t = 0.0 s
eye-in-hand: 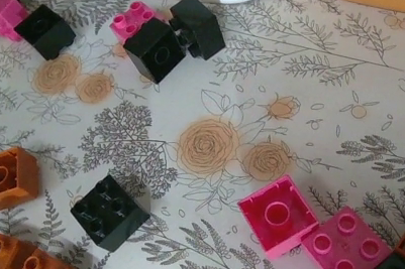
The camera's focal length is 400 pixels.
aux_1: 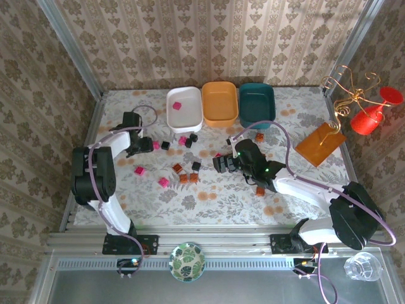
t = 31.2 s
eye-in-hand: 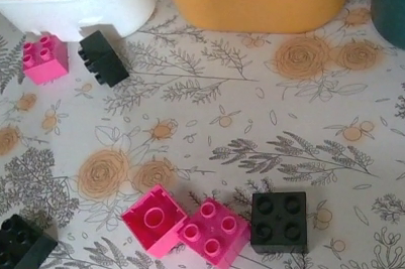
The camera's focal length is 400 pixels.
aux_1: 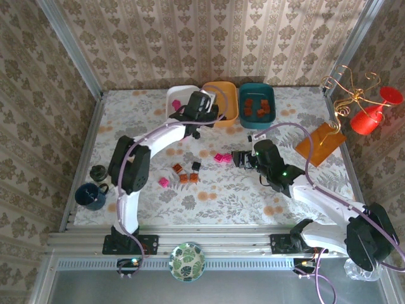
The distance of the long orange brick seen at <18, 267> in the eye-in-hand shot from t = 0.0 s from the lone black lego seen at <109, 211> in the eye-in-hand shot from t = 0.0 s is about 2.6 in.
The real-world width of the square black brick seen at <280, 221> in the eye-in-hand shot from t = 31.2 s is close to 1.2 in.
